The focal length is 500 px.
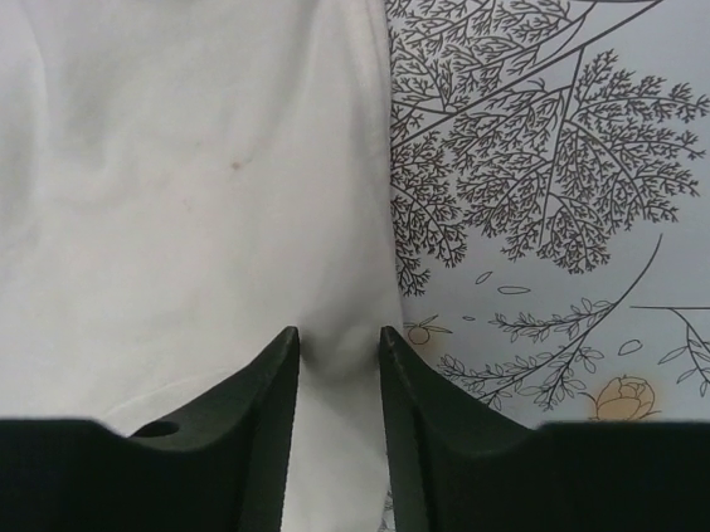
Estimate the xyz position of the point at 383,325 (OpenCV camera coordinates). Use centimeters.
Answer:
(0.9, 1.9, 16.0)

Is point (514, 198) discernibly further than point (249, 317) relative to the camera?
No

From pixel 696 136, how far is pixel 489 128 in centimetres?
5.1

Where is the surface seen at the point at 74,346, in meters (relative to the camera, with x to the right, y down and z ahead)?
(-0.110, 0.032, 0.190)

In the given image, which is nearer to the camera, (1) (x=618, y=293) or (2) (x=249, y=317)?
(1) (x=618, y=293)

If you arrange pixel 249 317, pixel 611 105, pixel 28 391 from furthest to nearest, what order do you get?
pixel 28 391
pixel 249 317
pixel 611 105

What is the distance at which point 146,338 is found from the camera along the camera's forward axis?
0.182 m

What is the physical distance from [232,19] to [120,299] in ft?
0.343

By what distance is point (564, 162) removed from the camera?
0.134 meters

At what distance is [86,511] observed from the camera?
33 mm

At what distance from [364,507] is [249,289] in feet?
0.313

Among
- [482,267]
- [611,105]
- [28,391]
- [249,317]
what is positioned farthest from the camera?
[28,391]

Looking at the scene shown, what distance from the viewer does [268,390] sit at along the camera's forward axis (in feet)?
0.314

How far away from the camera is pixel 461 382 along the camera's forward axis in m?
0.164

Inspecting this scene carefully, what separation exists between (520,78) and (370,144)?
1.68 inches

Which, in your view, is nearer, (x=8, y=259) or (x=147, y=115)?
(x=147, y=115)

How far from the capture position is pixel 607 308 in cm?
14.6

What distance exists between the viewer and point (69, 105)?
155 millimetres

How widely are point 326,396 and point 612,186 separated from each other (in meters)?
0.110

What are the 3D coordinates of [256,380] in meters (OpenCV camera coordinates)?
(-0.020, 0.023, 0.100)

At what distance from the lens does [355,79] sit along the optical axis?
13.6 cm

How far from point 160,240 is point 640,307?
0.497 feet

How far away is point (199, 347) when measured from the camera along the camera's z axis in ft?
0.587
